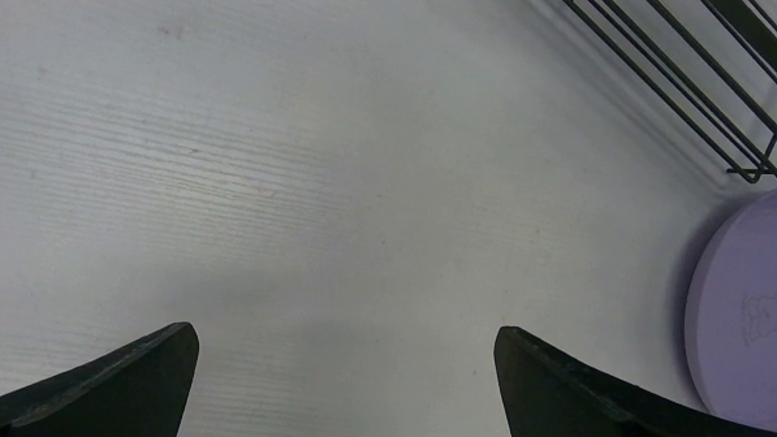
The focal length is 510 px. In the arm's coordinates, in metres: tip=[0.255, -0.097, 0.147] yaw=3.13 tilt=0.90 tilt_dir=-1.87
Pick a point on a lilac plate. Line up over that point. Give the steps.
Lilac plate: at (747, 333)
Spot straight below the gripper: (272, 299)
Error right in the image: about 0.358 m
Error up in the image: about -0.032 m
Image right, in the arm's axes = (cos(yaw), sin(yaw)) = (cos(3.13), sin(3.13)) = (-1.000, 0.012)
Image up, in the arm's axes = (-sin(yaw), cos(yaw)) = (-0.012, -1.000)
Move = error right * image right + error up * image up = 0.358 * (-1.000, 0.012) + (-0.032) * (-0.012, -1.000) = (-0.358, 0.036) m
New position = tip + move = (0.255, -0.097) + (-0.358, 0.036) = (-0.103, -0.061) m
Distance to move = sqrt((-0.358)^2 + 0.036^2) = 0.360 m
Lined up before the move (within 0.02 m)? 0.360 >= 0.02, so no
